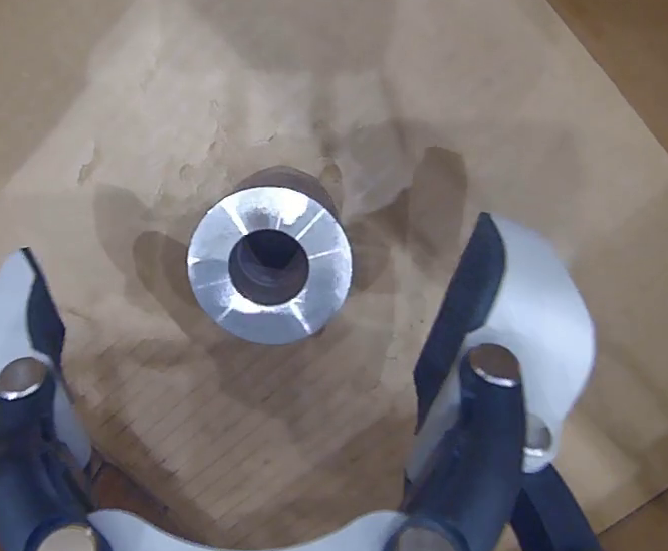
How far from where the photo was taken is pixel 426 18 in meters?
0.14

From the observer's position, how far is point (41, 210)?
15.7cm

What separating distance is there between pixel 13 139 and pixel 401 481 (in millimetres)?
183

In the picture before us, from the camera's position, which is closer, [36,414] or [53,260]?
[36,414]

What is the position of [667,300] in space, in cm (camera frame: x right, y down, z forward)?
(10.7, 0.8, 17.0)

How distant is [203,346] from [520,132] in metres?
0.13

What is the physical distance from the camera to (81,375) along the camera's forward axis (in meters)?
0.18

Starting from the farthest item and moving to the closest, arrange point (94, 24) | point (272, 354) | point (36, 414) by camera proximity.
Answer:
1. point (272, 354)
2. point (94, 24)
3. point (36, 414)

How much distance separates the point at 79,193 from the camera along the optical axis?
0.16 m

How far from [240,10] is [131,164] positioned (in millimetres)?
61

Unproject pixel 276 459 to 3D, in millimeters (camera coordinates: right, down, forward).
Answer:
(-22, 68, 189)

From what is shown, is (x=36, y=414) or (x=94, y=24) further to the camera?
(x=94, y=24)

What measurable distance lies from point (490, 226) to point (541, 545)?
0.181 ft

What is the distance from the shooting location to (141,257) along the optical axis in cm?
16.4

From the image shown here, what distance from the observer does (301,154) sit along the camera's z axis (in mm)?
153

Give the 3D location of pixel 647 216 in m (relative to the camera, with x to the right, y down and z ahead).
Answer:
(0.098, -0.018, 0.160)

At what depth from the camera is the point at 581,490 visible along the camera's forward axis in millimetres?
193

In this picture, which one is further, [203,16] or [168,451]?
[168,451]

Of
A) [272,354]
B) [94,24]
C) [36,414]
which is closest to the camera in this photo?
[36,414]

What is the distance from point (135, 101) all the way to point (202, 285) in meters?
0.07

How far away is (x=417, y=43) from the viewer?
0.14 metres

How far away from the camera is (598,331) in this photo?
0.17m

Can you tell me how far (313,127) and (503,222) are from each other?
0.07 m
